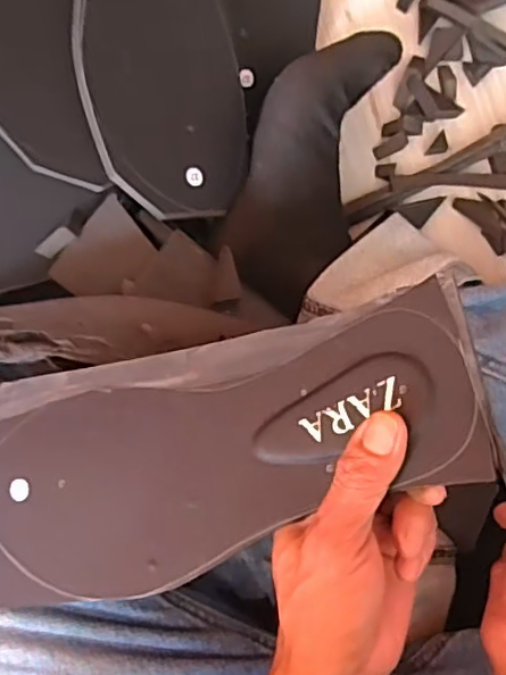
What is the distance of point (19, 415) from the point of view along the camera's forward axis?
34.3 centimetres

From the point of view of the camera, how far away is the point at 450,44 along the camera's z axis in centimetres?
48.9

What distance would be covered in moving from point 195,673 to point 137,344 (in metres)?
0.184

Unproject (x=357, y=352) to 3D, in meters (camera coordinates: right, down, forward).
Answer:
(0.046, 0.008, 0.283)

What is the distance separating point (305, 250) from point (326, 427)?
0.552 feet

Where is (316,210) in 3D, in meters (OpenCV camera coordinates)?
(0.042, -0.078, 0.424)

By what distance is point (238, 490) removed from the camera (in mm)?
293

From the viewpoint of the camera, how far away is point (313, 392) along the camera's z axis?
286 millimetres

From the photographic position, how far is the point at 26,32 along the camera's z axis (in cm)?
38.6

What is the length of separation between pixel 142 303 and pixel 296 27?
0.245 m

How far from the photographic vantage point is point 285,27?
18.77 inches

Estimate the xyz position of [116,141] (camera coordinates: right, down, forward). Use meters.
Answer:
(-0.077, -0.111, 0.402)

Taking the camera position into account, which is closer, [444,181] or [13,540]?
[13,540]

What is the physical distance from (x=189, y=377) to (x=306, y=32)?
0.296m

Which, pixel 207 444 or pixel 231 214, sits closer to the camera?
pixel 207 444

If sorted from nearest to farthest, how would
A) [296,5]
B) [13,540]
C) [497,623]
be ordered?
[497,623], [13,540], [296,5]

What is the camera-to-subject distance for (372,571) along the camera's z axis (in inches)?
10.10

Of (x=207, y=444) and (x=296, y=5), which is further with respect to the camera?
(x=296, y=5)

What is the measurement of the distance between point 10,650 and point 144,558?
0.112 m

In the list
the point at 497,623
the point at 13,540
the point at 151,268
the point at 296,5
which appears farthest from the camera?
the point at 296,5

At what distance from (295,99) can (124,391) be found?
21.1 centimetres

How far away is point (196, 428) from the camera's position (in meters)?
0.306

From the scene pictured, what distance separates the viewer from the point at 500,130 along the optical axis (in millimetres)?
478
